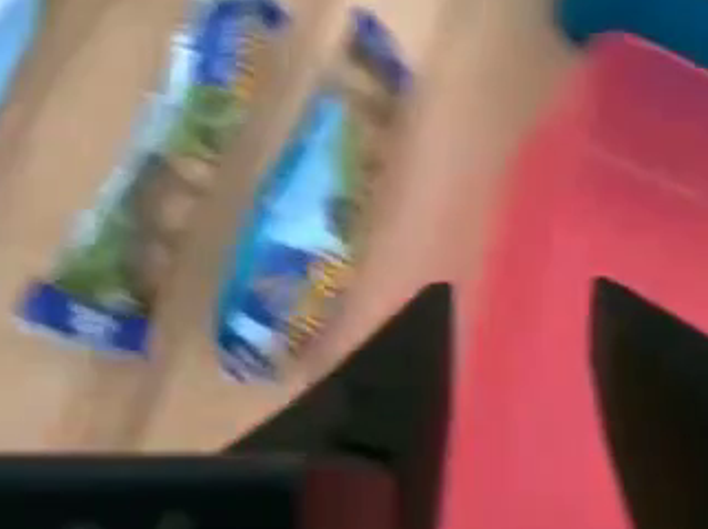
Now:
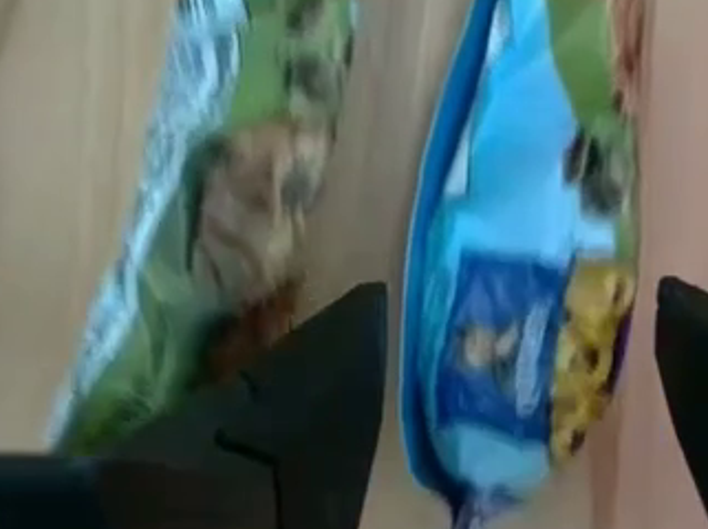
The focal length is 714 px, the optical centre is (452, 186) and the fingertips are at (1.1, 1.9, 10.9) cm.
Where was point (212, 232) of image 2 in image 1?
[145, 197]
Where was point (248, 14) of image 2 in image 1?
[185, 102]
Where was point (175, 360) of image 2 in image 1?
[113, 250]
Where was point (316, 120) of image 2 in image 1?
[208, 158]
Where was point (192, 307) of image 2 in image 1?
[129, 228]
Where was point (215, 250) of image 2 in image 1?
[144, 205]
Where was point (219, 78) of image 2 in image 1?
[164, 128]
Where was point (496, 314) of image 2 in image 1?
[271, 271]
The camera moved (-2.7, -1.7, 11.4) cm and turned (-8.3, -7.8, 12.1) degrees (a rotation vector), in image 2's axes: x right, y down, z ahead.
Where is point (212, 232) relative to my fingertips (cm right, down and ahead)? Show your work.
In image 1: (145, 197)
Lens distortion: small
With the camera's turn undone = (145, 197) rotated by (8.3, 7.8, -12.1) degrees = (251, 147)
Shift in y = 147 − 232 = -85 px
Pixels from centre = 147 − 186 = -39 px
Depth = (focal length × move down − pixels from centre × move ahead) ÷ shift = (714 × (-1.7) − (-39) × 11.4) ÷ (-85) = (-1213.8 − (-444.6)) ÷ (-85) = -769.2 ÷ (-85) = 9.0 cm
Right of the camera = (x − centre x) × depth ÷ focal length = (212 − 452) × 9.0 ÷ 714 = -3.0 cm
Down from the camera = (y − centre y) × depth ÷ focal length = (232 − 186) × 9.0 ÷ 714 = 0.6 cm
Offset = (right, down, depth) − fingertips = (-3.0, 0.6, 9.0) − (1.1, 1.9, 10.9) = (-4.1, -1.3, -1.9) cm
Is that point where the fingertips would close? no
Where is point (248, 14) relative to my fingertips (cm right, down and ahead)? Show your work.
In image 1: (185, 102)
Lens distortion: small, but the parallax is too slight for a reliable depth
Estimated depth ≈ 10.3 cm
Right of the camera = (x − centre x) × depth ÷ focal length = (248 − 452) × 10.3 ÷ 714 = -2.9 cm
Down from the camera = (y − centre y) × depth ÷ focal length = (14 − 186) × 10.3 ÷ 714 = -2.5 cm
Offset = (right, down, depth) − fingertips = (-2.9, -2.5, 10.3) − (1.1, 1.9, 10.9) = (-4.0, -4.4, -0.6) cm
Is that point where the fingertips would close? no
